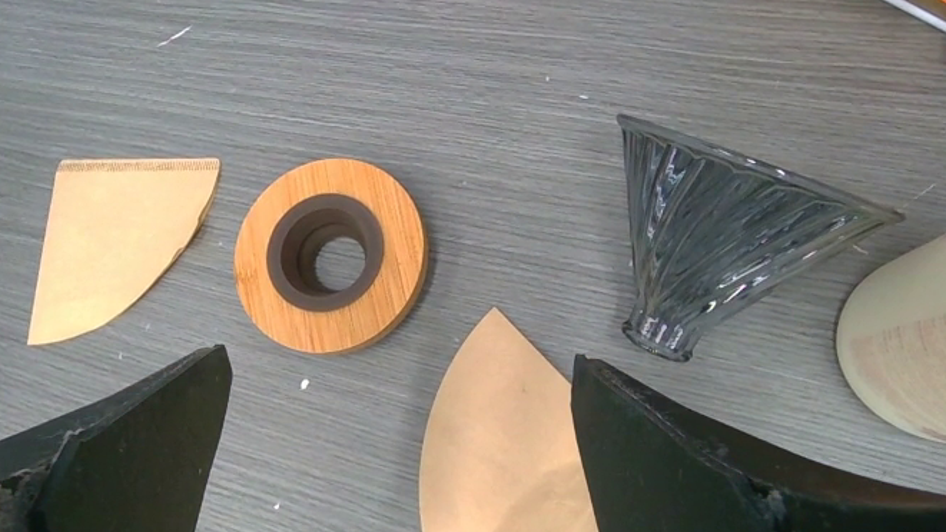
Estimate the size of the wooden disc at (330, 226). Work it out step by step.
Physical size ~ 9.9 cm
Edges: (330, 159), (330, 352)
Size in the image = 352 - 159 = 193 px
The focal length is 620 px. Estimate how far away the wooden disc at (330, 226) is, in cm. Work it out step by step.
Depth = focal length * physical size / size in the image = 620 * 9.9 / 193 = 31.8 cm
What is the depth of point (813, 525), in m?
0.062
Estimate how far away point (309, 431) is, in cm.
31.5
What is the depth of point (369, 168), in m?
0.311
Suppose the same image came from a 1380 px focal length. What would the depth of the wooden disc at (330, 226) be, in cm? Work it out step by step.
Depth = focal length * physical size / size in the image = 1380 * 9.9 / 193 = 70.8 cm
